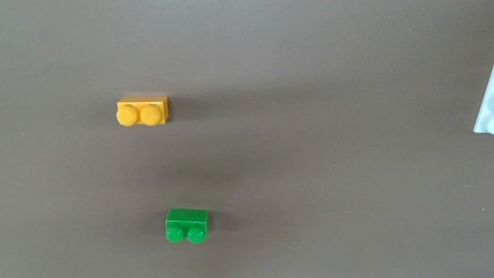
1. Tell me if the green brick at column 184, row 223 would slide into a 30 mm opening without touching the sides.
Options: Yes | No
No
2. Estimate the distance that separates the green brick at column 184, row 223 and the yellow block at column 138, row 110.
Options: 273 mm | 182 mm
182 mm
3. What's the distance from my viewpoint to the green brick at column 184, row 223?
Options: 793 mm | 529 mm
529 mm
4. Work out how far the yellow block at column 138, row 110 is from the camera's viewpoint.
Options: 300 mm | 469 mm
469 mm
